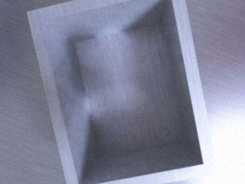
<question>Let me know the depth of the bin near (124, 89). Use metres.</question>
<answer>Looks like 0.198 m.</answer>
<question>Give me the range from the camera to the spot at pixel (76, 116). Use metres.</question>
<answer>About 0.164 m.</answer>
<question>I wonder if the spot at pixel (160, 73) is further away from the camera than the spot at pixel (72, 152).</question>
<answer>yes</answer>
